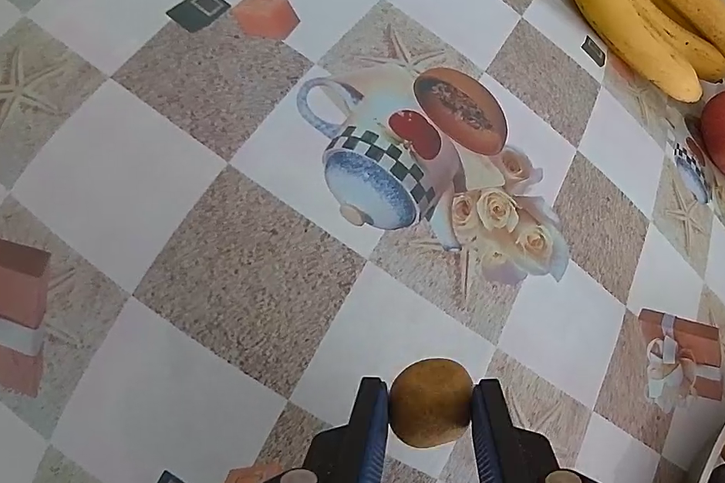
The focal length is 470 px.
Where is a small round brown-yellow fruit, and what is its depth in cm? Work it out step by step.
Position in the image: (430, 393)
Endpoints: (430, 358), (430, 447)
Size in pixels = 447 − 358 = 89 px
Real size ≈ 2.5 cm
Distance = focal length × real size ÷ size in pixels = 470 × 2.5 ÷ 89 = 13.2 cm
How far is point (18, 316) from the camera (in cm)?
11.9
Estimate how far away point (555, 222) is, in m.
0.233
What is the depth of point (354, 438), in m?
0.087
